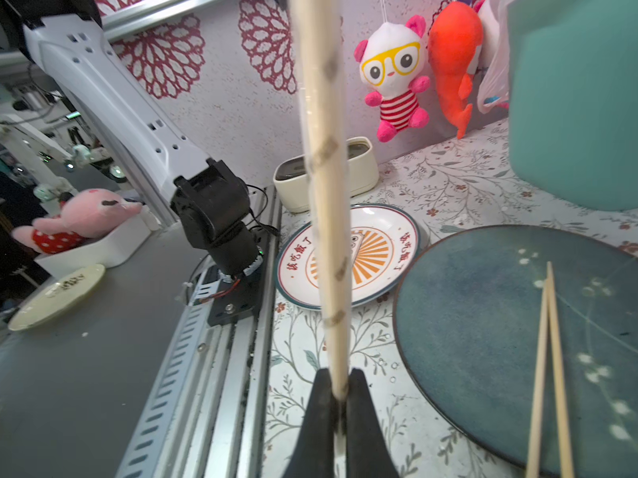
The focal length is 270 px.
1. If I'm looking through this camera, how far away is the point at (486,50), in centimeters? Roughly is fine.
Somewhere near 48 centimeters.
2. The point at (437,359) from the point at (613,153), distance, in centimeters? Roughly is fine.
Just about 27 centimeters.
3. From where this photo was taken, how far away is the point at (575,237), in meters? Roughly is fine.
It's 0.24 meters away.
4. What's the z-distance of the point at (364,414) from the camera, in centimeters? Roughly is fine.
It's about 7 centimeters away.
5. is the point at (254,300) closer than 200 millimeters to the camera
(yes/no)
no
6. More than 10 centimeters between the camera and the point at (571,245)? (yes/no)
yes
